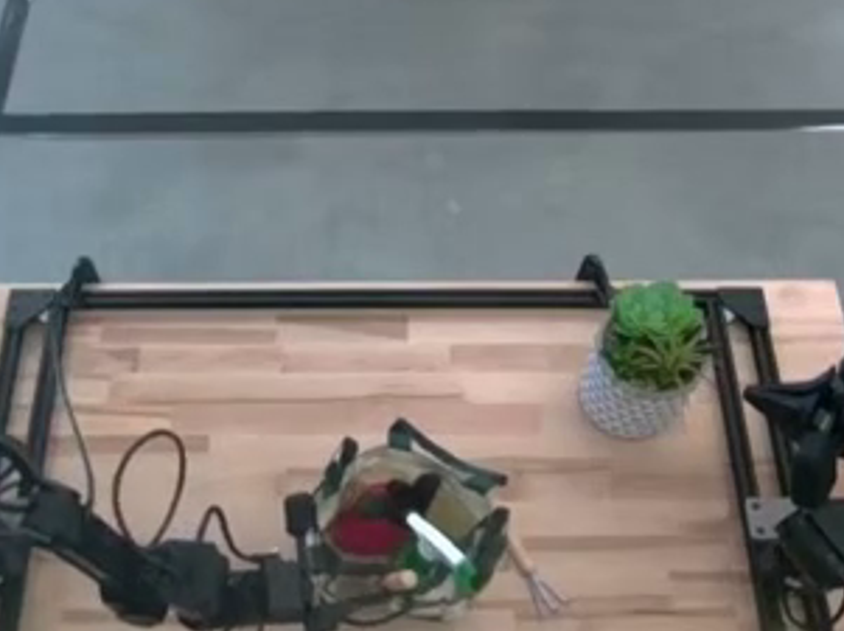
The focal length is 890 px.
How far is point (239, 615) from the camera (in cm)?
85.4
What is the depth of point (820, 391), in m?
0.808
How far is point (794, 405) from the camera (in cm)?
80.7
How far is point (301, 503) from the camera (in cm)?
86.4
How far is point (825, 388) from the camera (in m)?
0.807
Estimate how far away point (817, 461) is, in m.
0.739
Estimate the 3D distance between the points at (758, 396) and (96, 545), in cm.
61.7
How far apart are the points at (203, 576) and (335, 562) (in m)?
0.136
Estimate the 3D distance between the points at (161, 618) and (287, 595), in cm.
13.2
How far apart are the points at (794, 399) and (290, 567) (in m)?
0.484
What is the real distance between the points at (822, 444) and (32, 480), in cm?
66.0
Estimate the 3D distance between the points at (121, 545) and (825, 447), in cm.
61.6
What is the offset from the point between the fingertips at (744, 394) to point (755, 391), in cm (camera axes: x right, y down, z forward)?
0.6, -0.2, -1.2
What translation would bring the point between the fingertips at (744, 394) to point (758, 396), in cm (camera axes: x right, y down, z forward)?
0.5, 0.3, -1.9
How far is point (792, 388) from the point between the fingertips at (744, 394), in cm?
4.3
